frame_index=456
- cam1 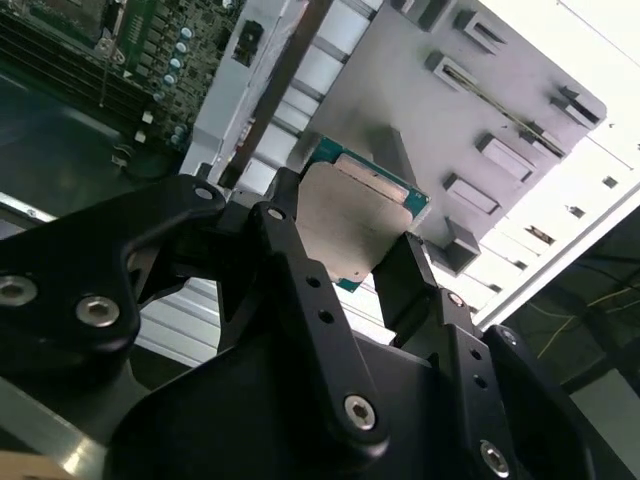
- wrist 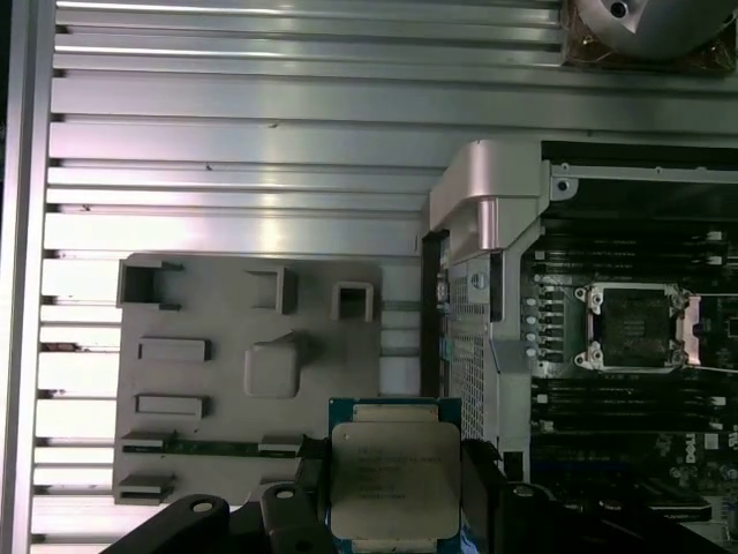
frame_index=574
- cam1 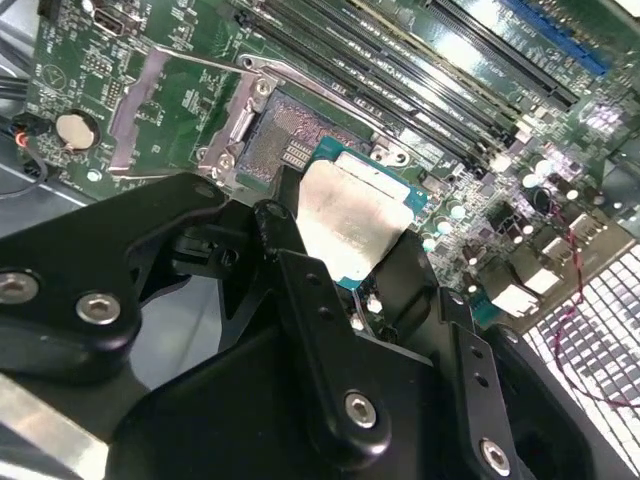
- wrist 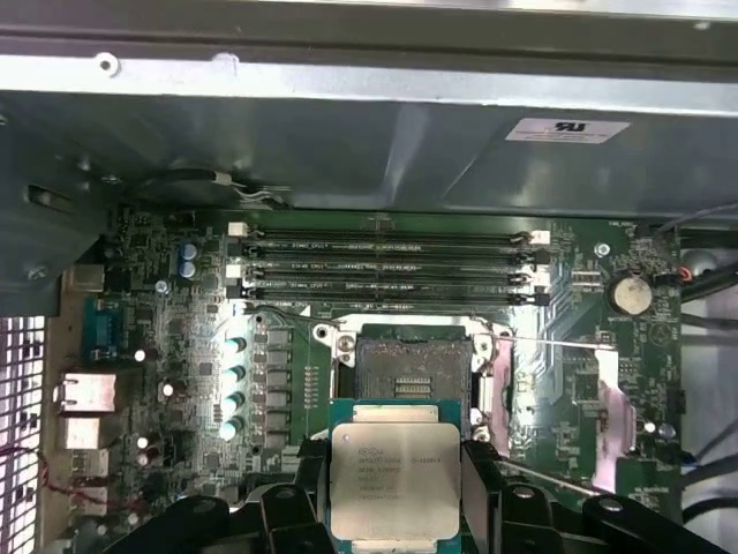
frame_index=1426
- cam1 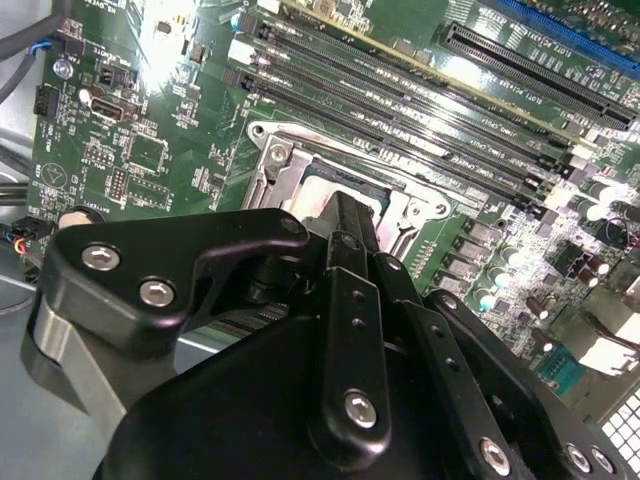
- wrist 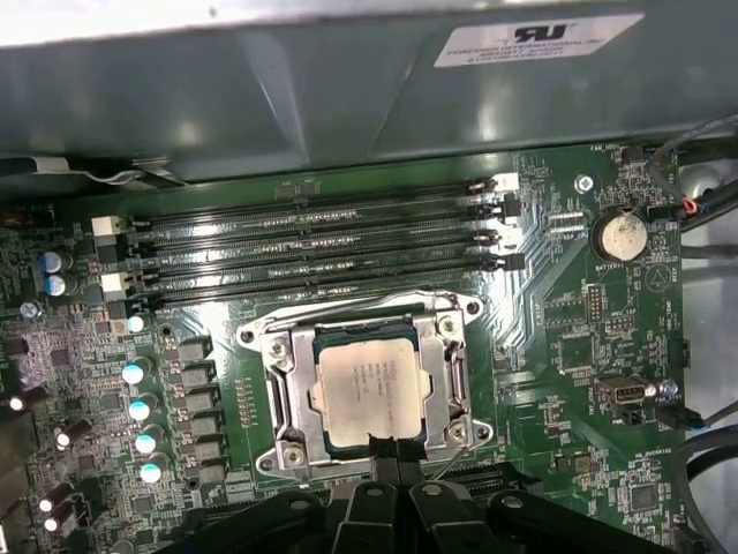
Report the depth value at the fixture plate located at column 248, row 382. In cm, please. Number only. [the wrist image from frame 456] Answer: 24.8
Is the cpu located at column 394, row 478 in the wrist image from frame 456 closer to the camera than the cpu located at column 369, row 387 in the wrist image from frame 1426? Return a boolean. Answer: true
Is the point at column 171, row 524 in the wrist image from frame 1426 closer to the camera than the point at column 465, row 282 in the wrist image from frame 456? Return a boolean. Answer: true
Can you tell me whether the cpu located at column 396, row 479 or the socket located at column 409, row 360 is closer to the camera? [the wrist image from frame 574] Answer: cpu
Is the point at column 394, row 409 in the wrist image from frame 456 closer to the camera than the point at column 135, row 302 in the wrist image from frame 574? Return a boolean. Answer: true
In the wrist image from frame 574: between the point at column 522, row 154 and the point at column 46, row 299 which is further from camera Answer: point at column 46, row 299
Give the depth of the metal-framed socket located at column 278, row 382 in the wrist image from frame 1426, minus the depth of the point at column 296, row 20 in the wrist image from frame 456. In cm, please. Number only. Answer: -22.0
